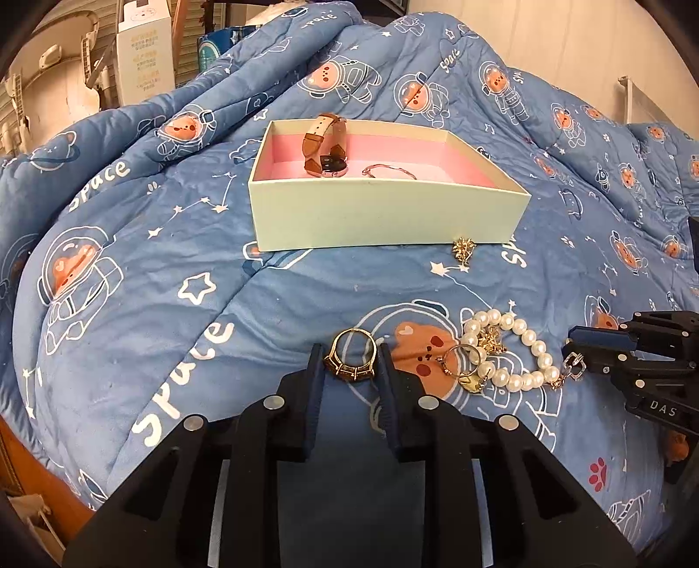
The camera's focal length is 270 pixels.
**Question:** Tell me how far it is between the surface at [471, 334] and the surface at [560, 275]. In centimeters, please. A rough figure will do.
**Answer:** 14

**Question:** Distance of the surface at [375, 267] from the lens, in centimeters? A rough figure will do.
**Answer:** 16

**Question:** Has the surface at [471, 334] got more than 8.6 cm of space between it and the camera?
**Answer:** yep

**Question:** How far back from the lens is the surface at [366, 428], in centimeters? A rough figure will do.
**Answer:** 10

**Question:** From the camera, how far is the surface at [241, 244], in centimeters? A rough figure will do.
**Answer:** 16

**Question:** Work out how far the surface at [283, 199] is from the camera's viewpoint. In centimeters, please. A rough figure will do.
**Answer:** 14

